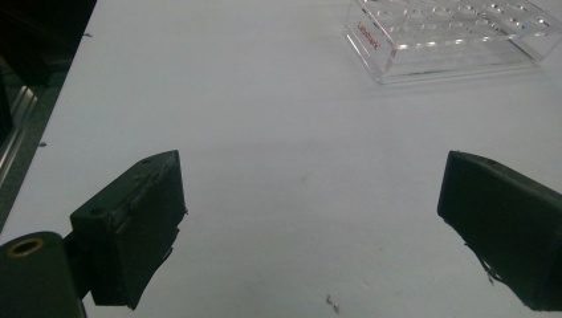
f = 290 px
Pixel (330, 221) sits 153 millimeters from the camera.
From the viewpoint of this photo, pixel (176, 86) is 213 millimeters away.
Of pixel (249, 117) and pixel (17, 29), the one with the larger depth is pixel (17, 29).
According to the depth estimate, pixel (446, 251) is 146 millimeters from the camera.
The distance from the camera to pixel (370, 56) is 242 millimeters.
